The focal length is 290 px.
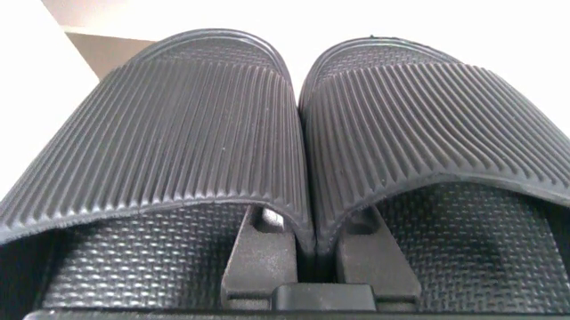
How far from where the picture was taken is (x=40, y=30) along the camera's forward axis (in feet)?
0.88

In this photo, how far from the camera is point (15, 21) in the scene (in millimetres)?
256
